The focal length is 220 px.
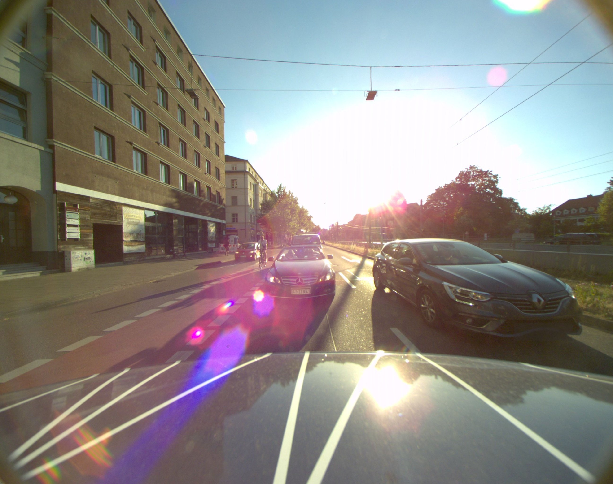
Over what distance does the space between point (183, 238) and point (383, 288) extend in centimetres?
2085

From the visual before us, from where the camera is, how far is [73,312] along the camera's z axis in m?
5.63

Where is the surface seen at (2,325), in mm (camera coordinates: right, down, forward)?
(-6722, 1780, 4748)

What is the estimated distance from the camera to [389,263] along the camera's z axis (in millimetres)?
5331

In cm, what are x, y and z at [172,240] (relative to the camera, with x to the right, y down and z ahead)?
(-1185, -32, 1890)

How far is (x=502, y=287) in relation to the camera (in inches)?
121

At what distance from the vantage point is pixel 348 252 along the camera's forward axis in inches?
897

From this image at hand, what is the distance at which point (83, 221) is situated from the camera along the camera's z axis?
11.4 m

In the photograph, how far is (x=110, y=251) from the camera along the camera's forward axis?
541 inches

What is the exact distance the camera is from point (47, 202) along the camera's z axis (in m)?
10.0

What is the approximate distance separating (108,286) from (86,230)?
6.05 m

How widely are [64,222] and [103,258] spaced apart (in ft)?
12.5

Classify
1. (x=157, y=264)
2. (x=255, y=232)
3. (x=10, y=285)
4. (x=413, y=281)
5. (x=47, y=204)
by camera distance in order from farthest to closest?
(x=255, y=232)
(x=157, y=264)
(x=47, y=204)
(x=10, y=285)
(x=413, y=281)

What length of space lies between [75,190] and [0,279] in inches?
196

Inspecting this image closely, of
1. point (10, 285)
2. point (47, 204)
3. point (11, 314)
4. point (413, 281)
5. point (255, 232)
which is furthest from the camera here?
point (255, 232)

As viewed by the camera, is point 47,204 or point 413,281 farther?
point 47,204

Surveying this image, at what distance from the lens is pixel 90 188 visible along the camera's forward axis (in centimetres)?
1188

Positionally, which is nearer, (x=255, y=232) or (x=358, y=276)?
(x=358, y=276)

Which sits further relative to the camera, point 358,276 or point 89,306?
point 358,276

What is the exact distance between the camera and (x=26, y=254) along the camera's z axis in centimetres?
981

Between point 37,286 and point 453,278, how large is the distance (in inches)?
530

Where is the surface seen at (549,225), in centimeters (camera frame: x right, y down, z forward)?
(6279, -486, 5590)

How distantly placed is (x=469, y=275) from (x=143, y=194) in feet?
63.5
